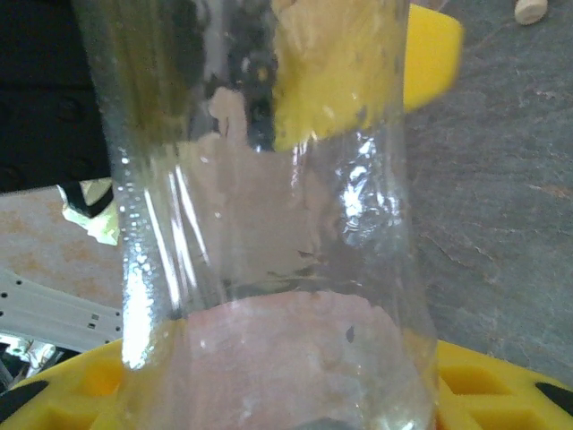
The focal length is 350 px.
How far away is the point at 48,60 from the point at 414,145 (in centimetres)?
46.4

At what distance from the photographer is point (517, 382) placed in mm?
62

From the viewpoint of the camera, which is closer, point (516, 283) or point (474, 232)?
point (516, 283)

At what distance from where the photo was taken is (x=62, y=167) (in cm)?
9.0

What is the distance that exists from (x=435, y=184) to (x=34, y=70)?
41.6 centimetres

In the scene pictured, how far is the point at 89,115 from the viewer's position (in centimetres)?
9.2

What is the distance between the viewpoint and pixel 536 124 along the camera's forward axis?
367 millimetres

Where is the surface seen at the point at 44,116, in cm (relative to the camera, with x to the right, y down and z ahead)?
(-6.0, -2.4, 8.5)

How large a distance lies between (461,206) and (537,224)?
0.256 feet

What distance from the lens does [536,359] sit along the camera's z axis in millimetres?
269

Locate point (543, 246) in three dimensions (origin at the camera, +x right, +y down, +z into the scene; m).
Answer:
(0.223, 0.031, 0.305)

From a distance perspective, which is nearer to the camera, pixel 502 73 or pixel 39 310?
pixel 39 310

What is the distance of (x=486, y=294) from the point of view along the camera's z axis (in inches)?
12.54

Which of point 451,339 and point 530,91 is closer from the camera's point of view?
point 451,339

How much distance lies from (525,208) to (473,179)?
2.72 inches

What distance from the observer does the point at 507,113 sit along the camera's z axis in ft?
1.316

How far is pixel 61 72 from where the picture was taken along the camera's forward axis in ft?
0.282

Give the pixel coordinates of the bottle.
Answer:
(269, 225)
